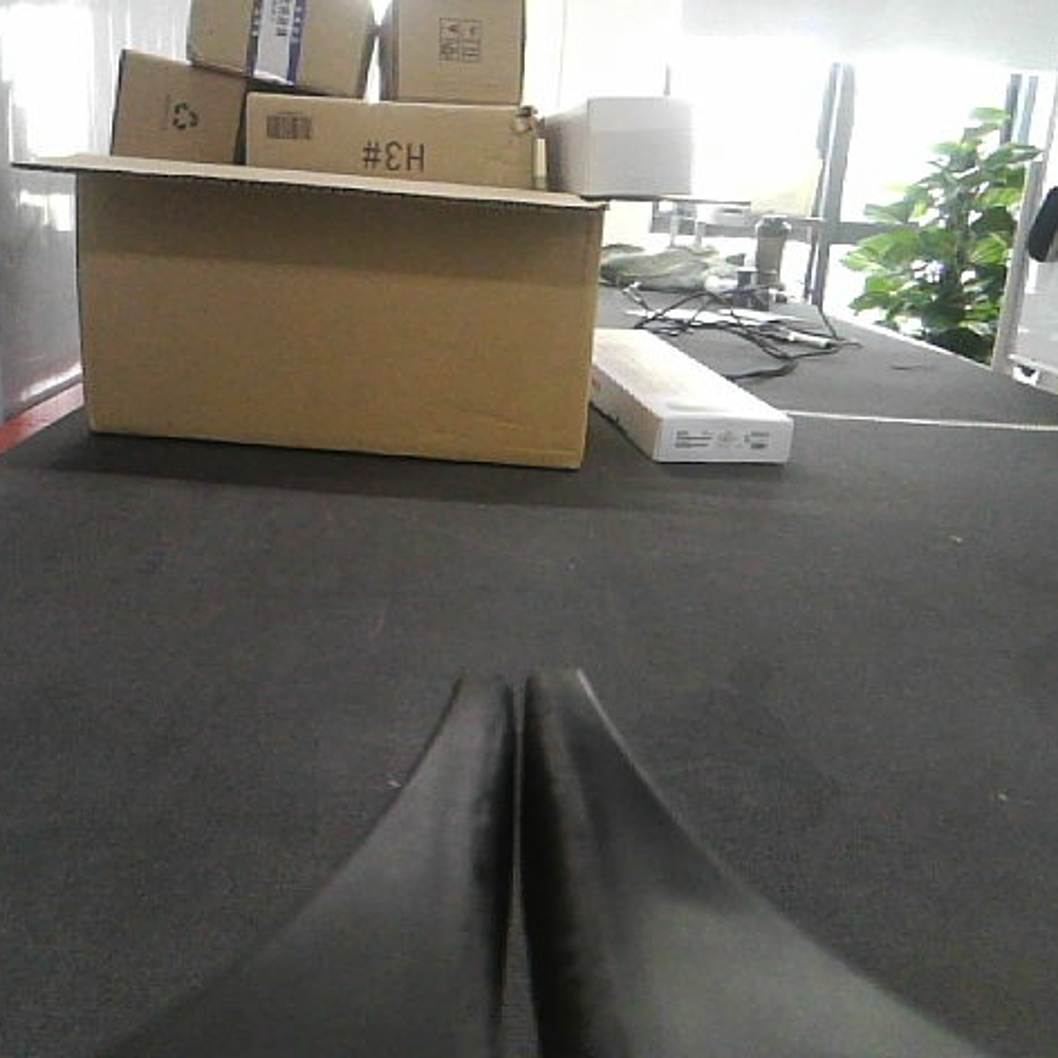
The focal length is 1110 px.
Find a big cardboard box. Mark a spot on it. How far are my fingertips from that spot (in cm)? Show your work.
Where the fingertips would meet: at (525, 749), depth ≈ 12.0 cm
Big cardboard box: at (332, 308), depth ≈ 95.7 cm
Ahead = object depth − fingertip depth = 95.7 − 12.0 = 83.7 cm
Right of the fingertips ≈ -16.5 cm
Down from the fingertips ≈ -17.2 cm
Total distance = √(ahead² + right² + down²) = √(83.7² + (-16.5)² + (-17.2)²) = 87.0 cm
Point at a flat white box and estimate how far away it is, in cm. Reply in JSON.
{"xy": [691, 402], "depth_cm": 111.8}
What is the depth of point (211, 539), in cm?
76.1
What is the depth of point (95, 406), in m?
0.994
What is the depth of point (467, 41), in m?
0.964
